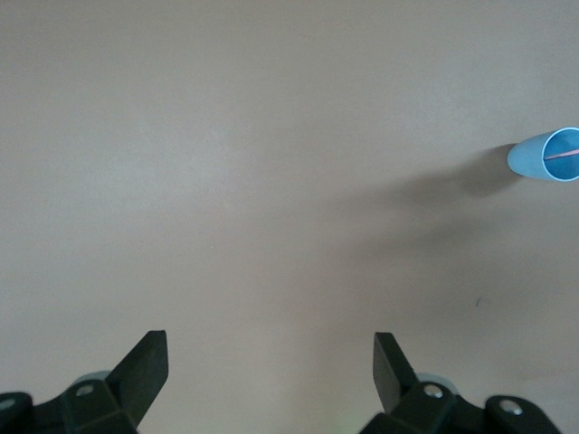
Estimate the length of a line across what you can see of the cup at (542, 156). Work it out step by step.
Physical span ≈ 6.8 cm
Endpoints: (542, 134), (542, 179)
Span in the image = 179 - 134 = 45 px
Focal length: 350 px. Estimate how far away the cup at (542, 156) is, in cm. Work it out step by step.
Distance from the camera = focal length · physical span / span in the image = 350 · 6.8 / 45 = 52.9 cm
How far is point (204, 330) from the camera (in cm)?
64.9
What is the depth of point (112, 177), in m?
0.613
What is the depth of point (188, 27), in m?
0.583
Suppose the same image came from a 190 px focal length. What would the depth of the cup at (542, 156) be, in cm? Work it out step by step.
Distance from the camera = focal length · physical span / span in the image = 190 · 6.8 / 45 = 28.7 cm
